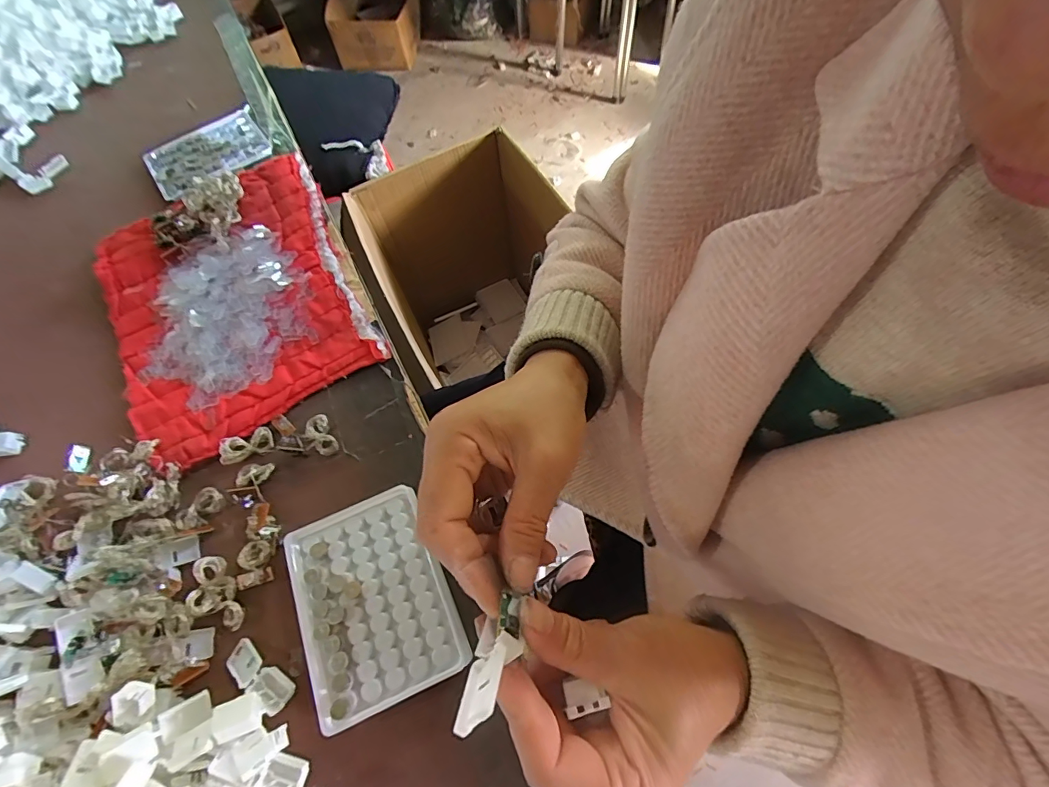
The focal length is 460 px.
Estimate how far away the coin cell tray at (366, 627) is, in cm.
31.9
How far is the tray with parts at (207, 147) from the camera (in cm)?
53.9
